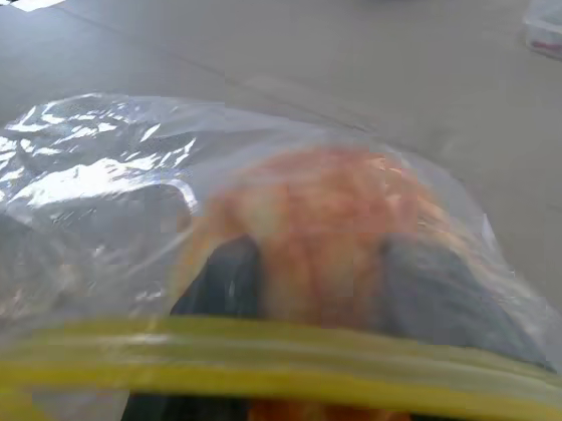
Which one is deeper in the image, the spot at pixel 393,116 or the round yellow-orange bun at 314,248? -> The more distant is the spot at pixel 393,116.
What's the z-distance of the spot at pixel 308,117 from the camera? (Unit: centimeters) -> About 28.9 cm from the camera.
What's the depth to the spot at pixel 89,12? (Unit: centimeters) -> About 52.7 cm.
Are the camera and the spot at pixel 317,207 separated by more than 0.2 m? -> Nope
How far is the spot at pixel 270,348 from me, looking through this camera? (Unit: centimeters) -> 7.1 cm or so.
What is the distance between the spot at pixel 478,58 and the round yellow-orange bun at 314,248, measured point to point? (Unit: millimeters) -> Roughly 324 mm in a straight line.
